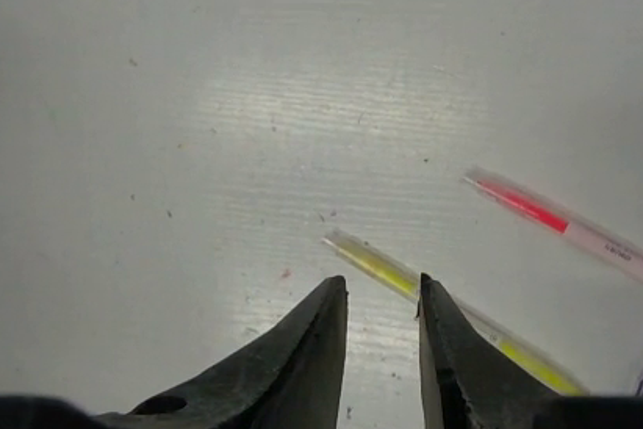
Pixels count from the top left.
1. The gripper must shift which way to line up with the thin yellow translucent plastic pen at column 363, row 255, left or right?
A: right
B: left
B
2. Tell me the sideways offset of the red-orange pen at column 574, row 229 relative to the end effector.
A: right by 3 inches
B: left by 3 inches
A
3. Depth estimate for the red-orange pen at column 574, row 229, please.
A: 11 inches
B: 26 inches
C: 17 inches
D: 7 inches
A
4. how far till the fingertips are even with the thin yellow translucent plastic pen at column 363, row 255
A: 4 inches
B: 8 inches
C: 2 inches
A
